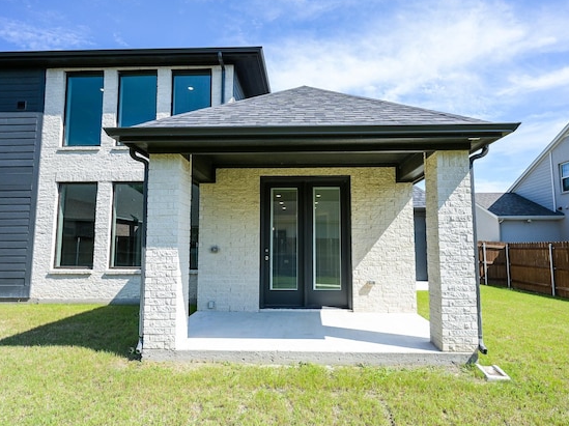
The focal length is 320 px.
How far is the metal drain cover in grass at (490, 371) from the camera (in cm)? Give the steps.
Endpoints: (475, 364), (510, 379)
True span ≈ 40.4 cm
Span in the image = √((510 − 475)² + (379 − 364)²) = 38 px
Depth = focal length × true span / span in the image = 320 × 40.4 / 38 = 340.2 cm
